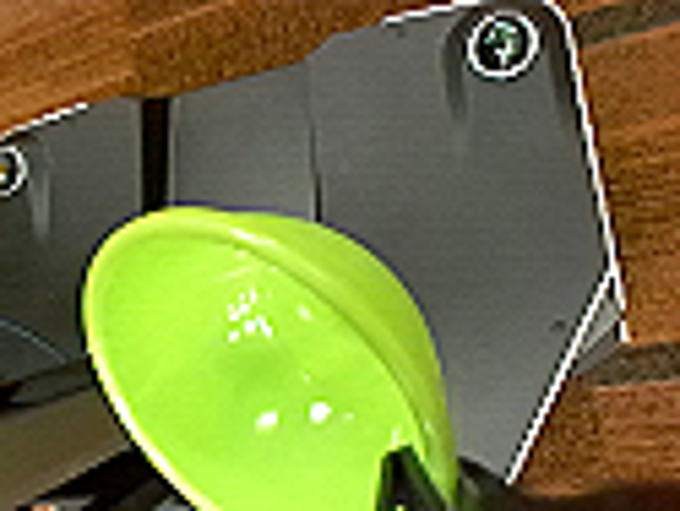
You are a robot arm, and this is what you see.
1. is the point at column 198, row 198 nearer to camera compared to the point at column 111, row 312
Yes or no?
No
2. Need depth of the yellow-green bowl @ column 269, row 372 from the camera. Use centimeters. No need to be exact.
Roughly 17 cm from the viewpoint.
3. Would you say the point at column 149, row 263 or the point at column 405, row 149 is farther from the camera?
That would be the point at column 405, row 149.
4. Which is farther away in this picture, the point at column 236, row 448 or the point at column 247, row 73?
That would be the point at column 247, row 73.
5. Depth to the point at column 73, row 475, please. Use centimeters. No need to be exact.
Around 26 cm.
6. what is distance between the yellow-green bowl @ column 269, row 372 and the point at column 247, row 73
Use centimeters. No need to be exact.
70 cm
